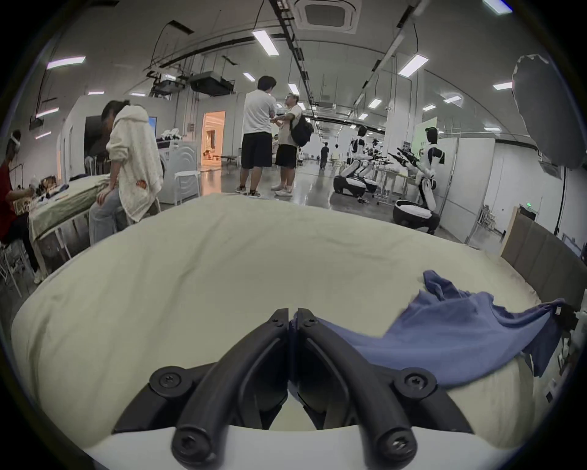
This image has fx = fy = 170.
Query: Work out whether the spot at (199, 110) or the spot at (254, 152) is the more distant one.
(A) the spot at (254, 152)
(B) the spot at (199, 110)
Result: B
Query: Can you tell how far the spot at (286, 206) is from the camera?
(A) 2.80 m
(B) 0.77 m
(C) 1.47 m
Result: B
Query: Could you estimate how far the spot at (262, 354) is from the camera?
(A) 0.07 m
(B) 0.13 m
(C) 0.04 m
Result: A
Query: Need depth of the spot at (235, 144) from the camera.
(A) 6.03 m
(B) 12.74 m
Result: A
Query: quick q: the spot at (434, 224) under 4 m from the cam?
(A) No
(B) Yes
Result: B
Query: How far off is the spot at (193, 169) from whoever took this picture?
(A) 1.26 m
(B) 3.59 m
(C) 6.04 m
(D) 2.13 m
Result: D
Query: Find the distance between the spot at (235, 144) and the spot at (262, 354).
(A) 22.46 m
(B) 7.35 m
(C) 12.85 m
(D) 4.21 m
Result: B
